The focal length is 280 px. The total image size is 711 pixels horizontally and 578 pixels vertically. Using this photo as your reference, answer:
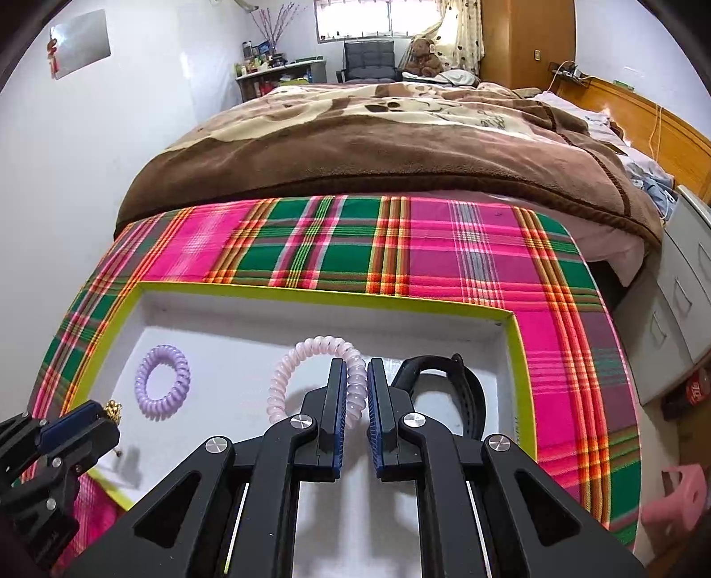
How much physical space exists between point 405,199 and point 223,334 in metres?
0.21

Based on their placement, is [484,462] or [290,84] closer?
[484,462]

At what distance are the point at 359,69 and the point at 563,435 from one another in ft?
8.90

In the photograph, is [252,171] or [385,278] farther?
[252,171]

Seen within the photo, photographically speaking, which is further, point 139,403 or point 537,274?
point 537,274

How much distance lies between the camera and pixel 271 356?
0.16 meters

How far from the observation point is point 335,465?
63mm

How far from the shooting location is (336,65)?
197.1 cm

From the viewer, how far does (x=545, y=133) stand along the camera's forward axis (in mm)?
692

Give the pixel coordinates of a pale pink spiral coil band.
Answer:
(285, 383)

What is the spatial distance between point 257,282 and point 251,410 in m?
0.10

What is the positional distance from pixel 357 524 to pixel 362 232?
217 millimetres

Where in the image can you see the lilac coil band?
(162,383)

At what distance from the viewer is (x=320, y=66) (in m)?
1.93

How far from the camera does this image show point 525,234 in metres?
0.23

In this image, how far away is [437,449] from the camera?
0.210 feet

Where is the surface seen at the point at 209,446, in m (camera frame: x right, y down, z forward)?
(-0.042, 0.045, 0.061)

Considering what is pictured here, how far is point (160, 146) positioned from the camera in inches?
48.70

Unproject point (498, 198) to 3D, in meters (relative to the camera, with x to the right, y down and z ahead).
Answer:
(0.287, -0.185, 0.478)
